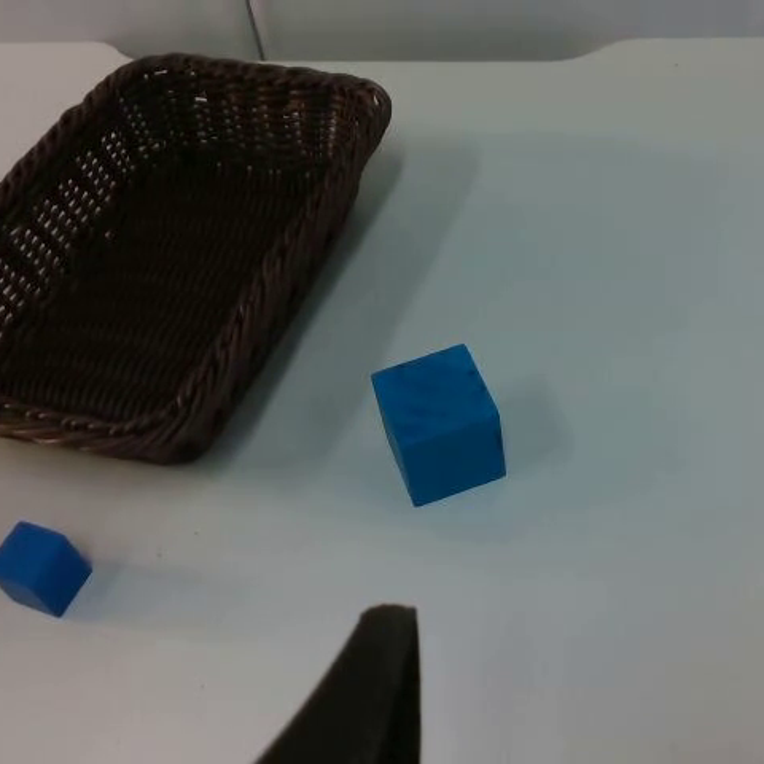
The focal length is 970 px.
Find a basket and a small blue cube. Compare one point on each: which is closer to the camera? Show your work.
Basket: pixel (295, 263), depth ~ 52.3 cm
Small blue cube: pixel (40, 567), depth ~ 43.7 cm
Compare the depths: 43.7 < 52.3
Closer: small blue cube
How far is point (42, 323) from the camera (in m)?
0.57
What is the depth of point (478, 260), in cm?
58.8
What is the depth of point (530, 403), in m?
0.51
